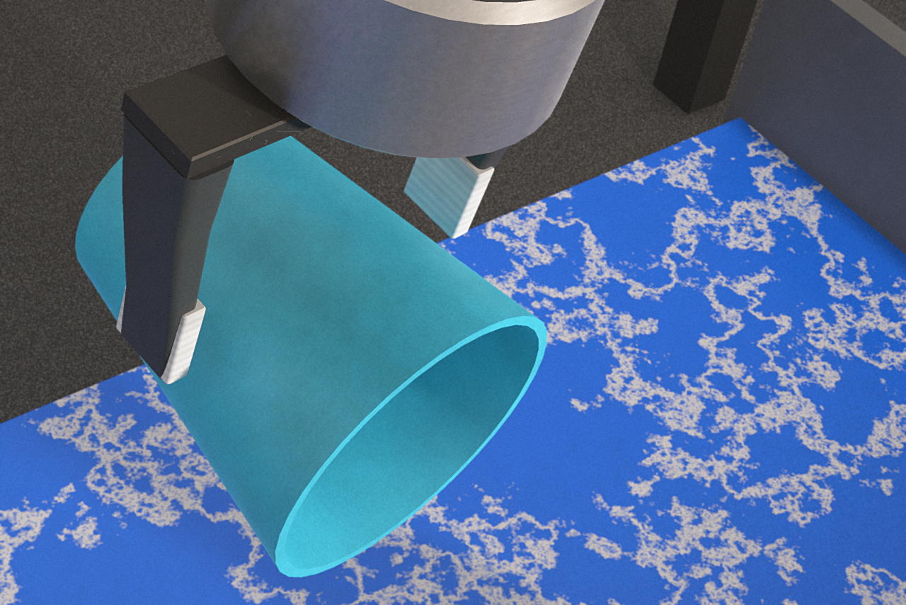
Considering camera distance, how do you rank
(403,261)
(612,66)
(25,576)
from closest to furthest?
(403,261), (25,576), (612,66)

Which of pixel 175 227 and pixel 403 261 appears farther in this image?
pixel 403 261

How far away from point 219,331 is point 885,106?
28.44 inches

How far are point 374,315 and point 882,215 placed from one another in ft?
2.425

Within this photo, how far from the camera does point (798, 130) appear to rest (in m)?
1.105

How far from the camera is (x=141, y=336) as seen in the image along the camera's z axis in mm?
394

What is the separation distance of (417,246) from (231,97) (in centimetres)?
8.7

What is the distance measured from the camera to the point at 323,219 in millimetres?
415

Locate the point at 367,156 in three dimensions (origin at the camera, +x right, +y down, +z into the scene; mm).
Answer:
(-104, -177, 2019)

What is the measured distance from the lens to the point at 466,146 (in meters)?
0.348

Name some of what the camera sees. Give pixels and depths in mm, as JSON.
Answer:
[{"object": "cup", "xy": [329, 354], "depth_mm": 392}]

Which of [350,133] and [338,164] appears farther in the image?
[338,164]

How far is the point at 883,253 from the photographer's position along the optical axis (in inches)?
41.94

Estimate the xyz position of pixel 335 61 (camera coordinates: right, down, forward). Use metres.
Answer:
(-0.023, -0.048, 0.330)

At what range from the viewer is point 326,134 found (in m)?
2.036

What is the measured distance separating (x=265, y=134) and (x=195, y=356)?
86mm

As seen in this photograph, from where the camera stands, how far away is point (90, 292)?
179.1 cm

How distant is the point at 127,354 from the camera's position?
1737 mm
